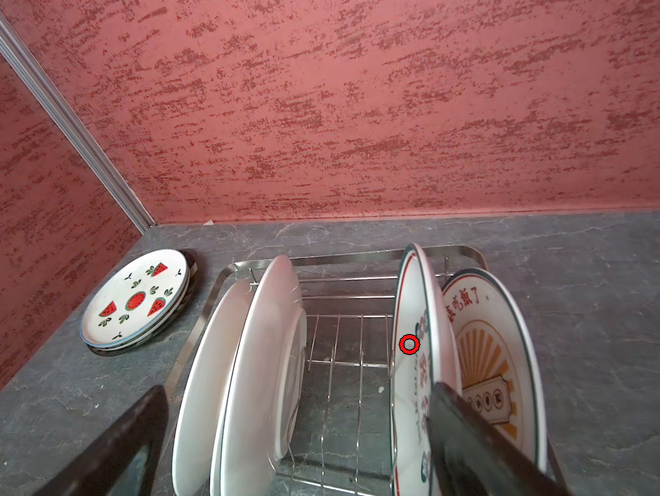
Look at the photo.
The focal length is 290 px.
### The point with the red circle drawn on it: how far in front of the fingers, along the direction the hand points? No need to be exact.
114 mm

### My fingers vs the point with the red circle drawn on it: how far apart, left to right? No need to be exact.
right 98 mm

